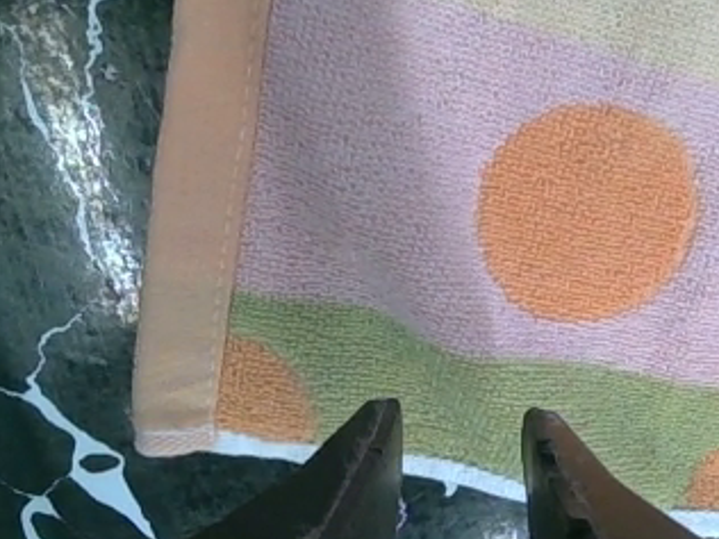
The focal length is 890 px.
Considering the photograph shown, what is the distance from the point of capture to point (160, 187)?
0.520ft

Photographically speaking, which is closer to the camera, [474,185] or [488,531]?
[474,185]

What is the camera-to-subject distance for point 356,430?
0.13 m

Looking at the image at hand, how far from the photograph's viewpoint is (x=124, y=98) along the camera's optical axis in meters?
0.15

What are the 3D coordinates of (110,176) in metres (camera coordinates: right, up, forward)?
(-0.042, 0.016, 0.160)

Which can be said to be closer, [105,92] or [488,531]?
[105,92]

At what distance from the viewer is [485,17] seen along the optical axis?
0.15 metres

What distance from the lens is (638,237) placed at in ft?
0.56

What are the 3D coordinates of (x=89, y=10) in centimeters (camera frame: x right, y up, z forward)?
(-4.3, 4.1, 15.0)

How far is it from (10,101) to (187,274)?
0.131 ft

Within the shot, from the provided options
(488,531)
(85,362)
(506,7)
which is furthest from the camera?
(488,531)

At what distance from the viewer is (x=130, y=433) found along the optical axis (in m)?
0.18

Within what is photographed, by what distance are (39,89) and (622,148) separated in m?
0.10

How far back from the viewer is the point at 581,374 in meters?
0.18

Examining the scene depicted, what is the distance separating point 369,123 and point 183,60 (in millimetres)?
32

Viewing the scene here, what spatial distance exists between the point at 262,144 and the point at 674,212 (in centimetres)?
7.9

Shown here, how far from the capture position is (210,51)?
0.494 feet

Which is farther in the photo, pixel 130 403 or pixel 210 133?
pixel 130 403

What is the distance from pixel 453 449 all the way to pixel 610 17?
0.09 m

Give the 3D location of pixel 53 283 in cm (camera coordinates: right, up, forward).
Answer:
(-5.4, -0.3, 16.7)

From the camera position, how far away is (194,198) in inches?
6.29

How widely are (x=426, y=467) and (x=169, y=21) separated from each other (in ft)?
0.33

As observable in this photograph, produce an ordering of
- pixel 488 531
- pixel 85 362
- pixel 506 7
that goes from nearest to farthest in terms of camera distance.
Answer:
pixel 506 7 < pixel 85 362 < pixel 488 531
